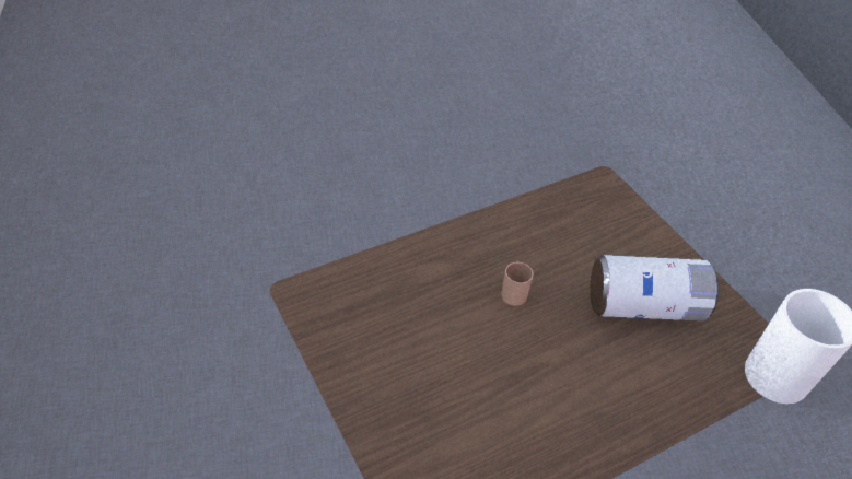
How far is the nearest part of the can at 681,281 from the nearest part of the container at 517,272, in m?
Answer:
0.07m
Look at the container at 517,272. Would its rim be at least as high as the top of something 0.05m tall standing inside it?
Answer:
no
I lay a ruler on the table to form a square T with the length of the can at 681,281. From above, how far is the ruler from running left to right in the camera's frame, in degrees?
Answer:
88°
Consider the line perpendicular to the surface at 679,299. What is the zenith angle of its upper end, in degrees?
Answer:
58°
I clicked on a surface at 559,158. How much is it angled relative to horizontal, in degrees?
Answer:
0°
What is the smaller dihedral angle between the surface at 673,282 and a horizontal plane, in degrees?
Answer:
28°
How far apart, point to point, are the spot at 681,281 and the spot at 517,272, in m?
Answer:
0.17m
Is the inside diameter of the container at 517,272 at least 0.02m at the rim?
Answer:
yes
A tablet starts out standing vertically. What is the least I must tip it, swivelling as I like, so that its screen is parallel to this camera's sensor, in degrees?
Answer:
47°
